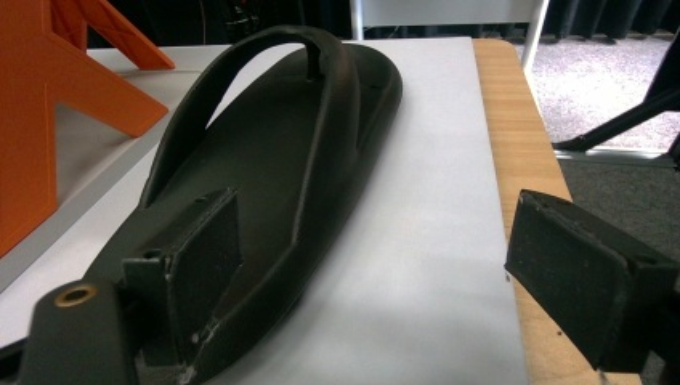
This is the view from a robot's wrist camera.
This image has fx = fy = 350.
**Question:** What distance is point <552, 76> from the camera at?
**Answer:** The depth is 1450 millimetres.

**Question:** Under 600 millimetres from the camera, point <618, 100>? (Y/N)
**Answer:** N.

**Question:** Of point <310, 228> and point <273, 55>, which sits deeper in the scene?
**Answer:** Point <273, 55>.

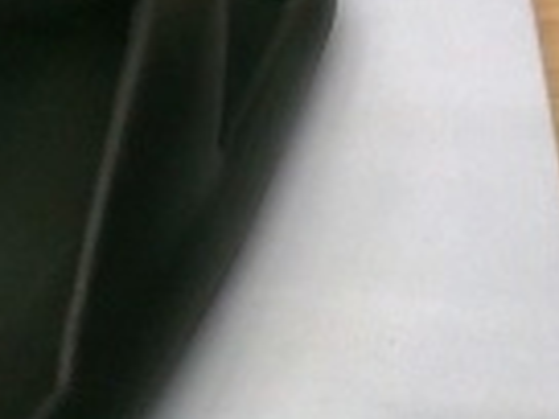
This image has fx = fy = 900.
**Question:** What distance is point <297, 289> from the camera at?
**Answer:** The depth is 193 millimetres.

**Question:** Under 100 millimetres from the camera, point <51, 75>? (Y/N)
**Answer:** N.

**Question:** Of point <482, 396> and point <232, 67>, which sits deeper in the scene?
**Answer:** Point <232, 67>.

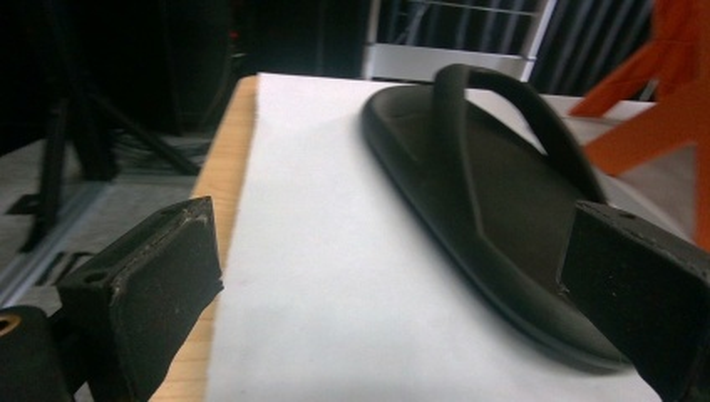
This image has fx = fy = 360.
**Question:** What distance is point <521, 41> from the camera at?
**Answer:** The depth is 2237 millimetres.

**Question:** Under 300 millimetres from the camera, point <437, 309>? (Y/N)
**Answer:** Y.

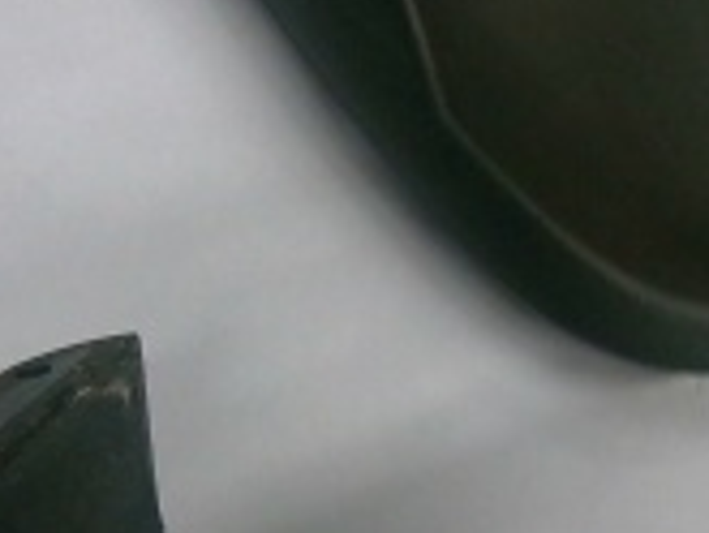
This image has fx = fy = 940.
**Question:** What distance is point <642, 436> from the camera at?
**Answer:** The depth is 169 millimetres.

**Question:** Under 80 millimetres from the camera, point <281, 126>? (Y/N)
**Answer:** N.

